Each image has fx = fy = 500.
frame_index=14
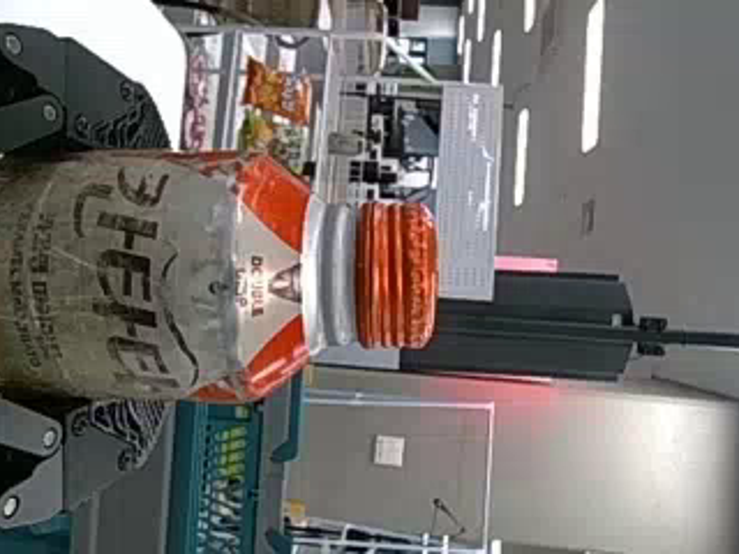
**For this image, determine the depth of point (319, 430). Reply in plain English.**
230 cm or so.

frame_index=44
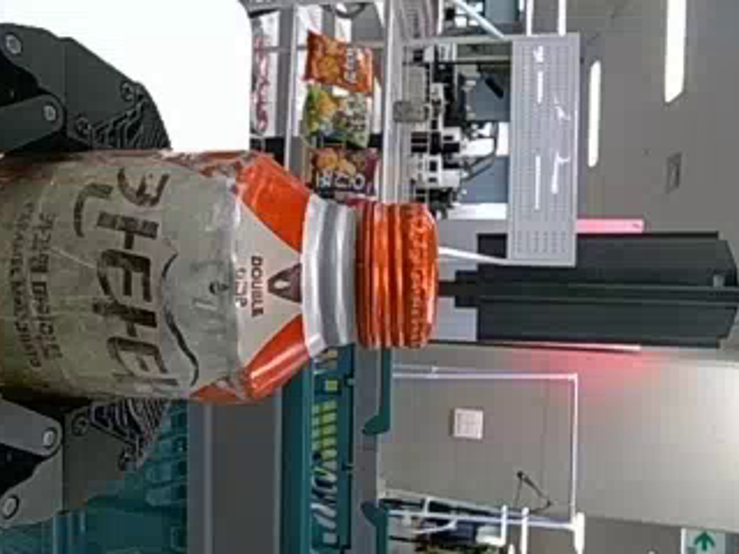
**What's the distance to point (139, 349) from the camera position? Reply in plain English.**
Estimated at 12 cm.

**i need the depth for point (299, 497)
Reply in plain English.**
I'd say 24 cm.

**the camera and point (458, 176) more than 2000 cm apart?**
no

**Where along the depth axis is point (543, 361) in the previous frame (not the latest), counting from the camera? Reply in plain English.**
Roughly 159 cm.

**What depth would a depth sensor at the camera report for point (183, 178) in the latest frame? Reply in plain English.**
Close to 11 cm.

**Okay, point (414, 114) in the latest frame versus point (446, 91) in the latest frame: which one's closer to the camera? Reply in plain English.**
Point (414, 114) in the latest frame, by the look of it.

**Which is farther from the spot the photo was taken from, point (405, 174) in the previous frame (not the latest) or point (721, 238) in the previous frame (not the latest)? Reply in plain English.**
I'd go with point (405, 174) in the previous frame (not the latest).

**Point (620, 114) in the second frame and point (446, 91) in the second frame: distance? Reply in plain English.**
Just about 427 cm.

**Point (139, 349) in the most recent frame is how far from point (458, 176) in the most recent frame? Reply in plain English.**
Best guess: 831 cm.

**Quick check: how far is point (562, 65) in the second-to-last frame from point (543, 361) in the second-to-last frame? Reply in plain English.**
That's roughly 460 cm.

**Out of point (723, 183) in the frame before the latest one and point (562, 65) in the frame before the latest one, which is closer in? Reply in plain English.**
Point (723, 183) in the frame before the latest one is closer to the camera.

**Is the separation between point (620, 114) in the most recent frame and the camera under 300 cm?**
no

